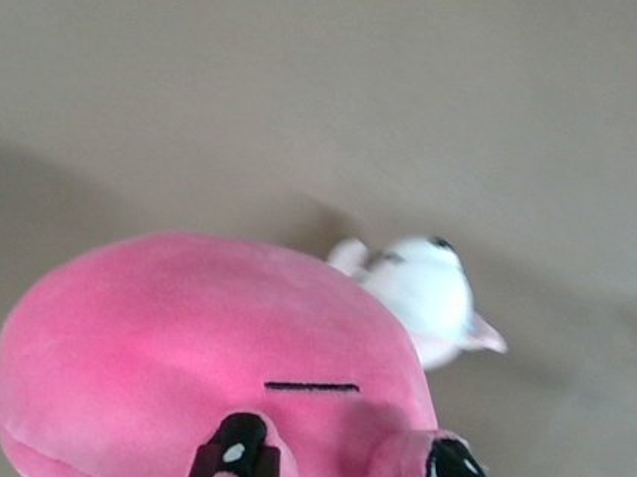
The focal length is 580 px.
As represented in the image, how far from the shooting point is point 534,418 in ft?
2.415

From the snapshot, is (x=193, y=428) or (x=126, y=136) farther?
(x=126, y=136)

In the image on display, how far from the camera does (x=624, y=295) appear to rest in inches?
28.85

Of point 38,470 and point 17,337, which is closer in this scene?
point 38,470

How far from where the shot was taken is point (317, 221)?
58.5 centimetres

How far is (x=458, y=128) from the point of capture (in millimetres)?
610

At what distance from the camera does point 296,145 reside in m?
0.561

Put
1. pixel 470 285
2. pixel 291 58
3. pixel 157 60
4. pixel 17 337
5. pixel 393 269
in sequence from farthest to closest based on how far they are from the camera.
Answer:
pixel 470 285 > pixel 291 58 > pixel 157 60 > pixel 393 269 > pixel 17 337

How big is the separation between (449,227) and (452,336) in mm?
187

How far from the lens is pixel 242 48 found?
525mm

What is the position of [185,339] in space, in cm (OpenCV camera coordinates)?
(-4.3, 3.3, 18.3)

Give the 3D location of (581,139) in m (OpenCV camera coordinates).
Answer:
(0.284, -0.106, 0.659)

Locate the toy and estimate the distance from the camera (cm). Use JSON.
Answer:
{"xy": [194, 358], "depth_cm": 17.9}

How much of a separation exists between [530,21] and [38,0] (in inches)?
18.09

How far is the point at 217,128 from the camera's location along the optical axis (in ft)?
1.752

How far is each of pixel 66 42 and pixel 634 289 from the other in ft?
2.262

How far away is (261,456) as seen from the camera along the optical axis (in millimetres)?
146

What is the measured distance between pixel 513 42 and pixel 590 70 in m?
0.099
